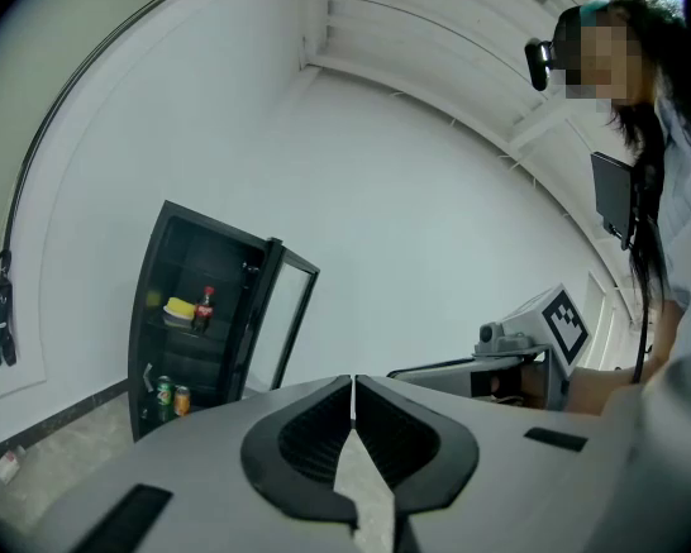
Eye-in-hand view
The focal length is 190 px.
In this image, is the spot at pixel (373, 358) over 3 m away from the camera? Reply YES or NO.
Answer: NO
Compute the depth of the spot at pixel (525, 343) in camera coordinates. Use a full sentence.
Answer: The photo places the spot at pixel (525, 343) at a depth of 0.12 m.
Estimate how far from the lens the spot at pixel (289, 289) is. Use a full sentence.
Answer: The camera sees the spot at pixel (289, 289) at a depth of 0.86 m.
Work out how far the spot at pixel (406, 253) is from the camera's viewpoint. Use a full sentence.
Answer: The z-distance from the camera to the spot at pixel (406, 253) is 1.27 m.
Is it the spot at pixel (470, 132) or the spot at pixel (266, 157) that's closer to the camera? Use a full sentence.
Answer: Measured from the camera, the closer of the spot at pixel (470, 132) and the spot at pixel (266, 157) is the spot at pixel (266, 157).
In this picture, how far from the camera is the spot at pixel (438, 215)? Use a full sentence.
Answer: Seen from the camera, the spot at pixel (438, 215) lies at a depth of 1.31 m.
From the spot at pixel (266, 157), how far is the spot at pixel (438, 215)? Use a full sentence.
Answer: Going straight from the spot at pixel (266, 157) to the spot at pixel (438, 215) covers 1.32 m.
